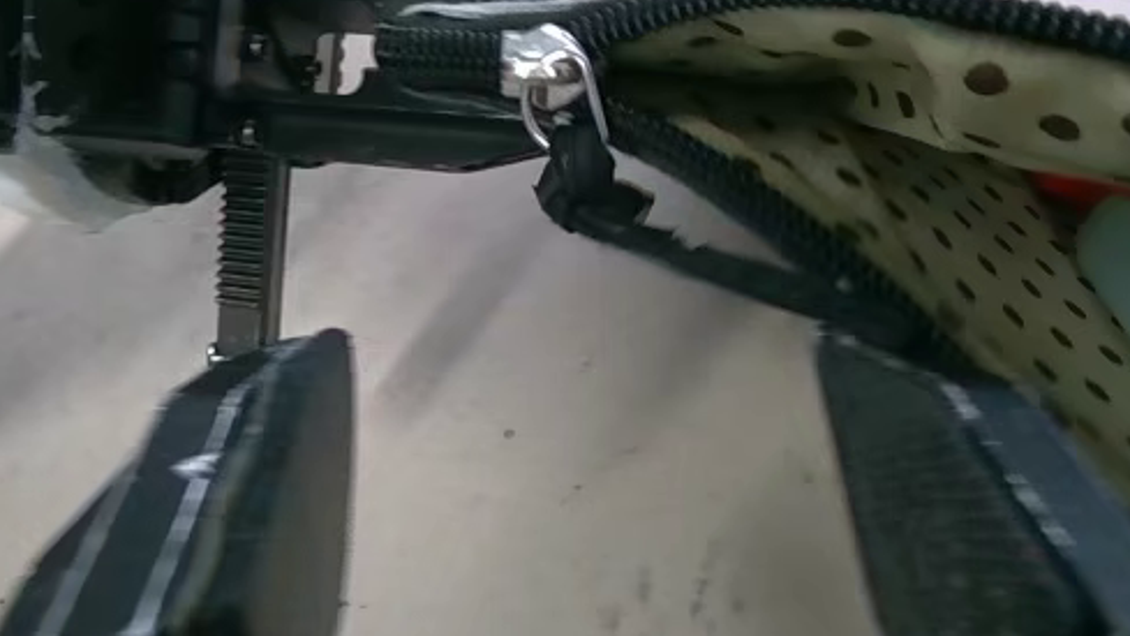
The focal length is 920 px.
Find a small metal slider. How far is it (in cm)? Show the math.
Pixel: (544, 63)
Edges: (507, 96), (594, 81)
Apparent size = √((594 − 507)² + (96 − 81)²) = 88 px
True size ≈ 1.1 cm
Distance = focal length × true size ÷ apparent size = 920 × 1.1 ÷ 88 = 11.5 cm
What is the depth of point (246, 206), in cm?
15.3
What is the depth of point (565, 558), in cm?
16.3
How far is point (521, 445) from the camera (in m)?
0.18
